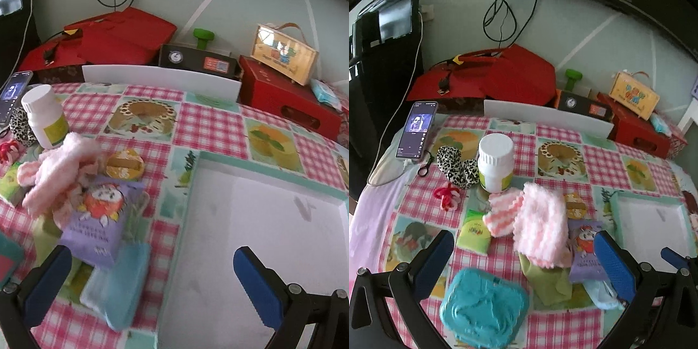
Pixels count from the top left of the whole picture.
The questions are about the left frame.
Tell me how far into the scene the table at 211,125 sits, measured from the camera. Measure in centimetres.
33.4 centimetres
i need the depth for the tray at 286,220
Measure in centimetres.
23.0 centimetres
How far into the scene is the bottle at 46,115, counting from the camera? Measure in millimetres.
220 millimetres
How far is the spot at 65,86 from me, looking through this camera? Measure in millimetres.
393 millimetres
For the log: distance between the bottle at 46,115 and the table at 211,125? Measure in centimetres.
26.6 centimetres
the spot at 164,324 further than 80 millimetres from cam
yes
